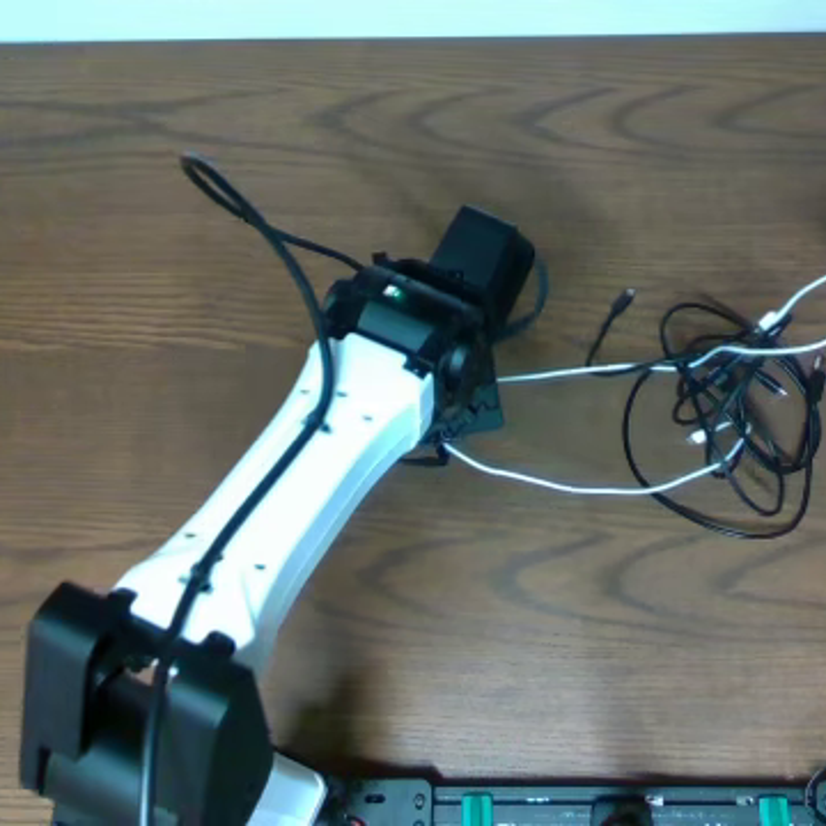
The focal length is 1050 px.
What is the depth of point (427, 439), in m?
0.72
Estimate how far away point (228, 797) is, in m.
0.45
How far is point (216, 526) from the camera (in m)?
0.46
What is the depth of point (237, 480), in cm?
47.6
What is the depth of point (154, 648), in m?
0.45
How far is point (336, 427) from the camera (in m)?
0.50
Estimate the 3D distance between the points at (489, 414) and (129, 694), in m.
0.32
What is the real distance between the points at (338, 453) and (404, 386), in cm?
5.0
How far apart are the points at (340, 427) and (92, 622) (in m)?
0.14
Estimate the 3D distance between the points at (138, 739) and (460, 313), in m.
0.25
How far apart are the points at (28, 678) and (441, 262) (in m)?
0.31
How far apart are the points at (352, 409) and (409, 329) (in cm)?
5.8
